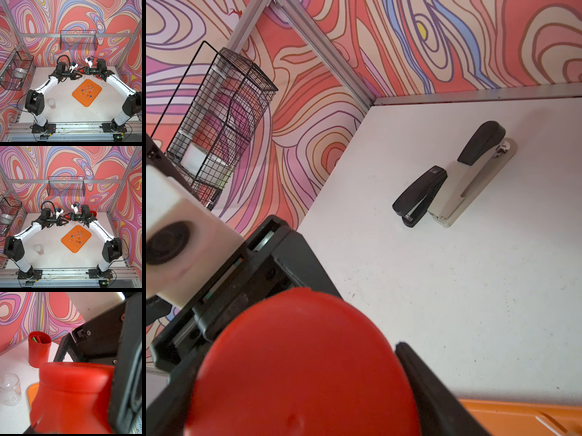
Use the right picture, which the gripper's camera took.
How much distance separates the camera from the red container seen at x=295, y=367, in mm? about 72 mm
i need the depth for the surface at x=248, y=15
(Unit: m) about 0.512 m
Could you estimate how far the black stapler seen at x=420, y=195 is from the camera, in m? about 0.445 m
